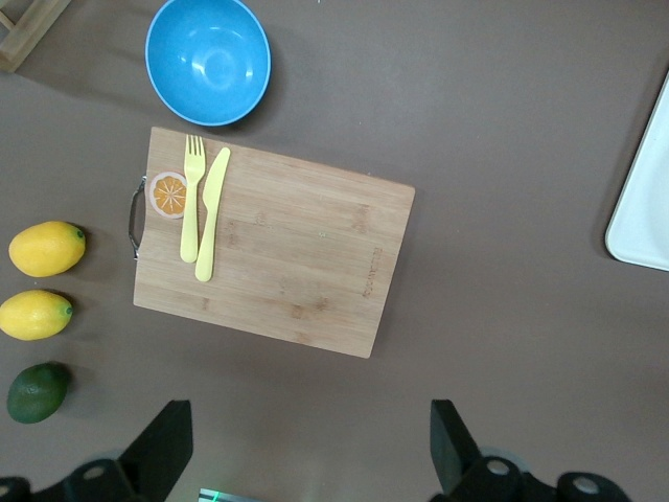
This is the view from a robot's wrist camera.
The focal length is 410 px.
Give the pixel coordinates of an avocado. (x=40, y=392)
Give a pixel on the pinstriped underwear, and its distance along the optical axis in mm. not found
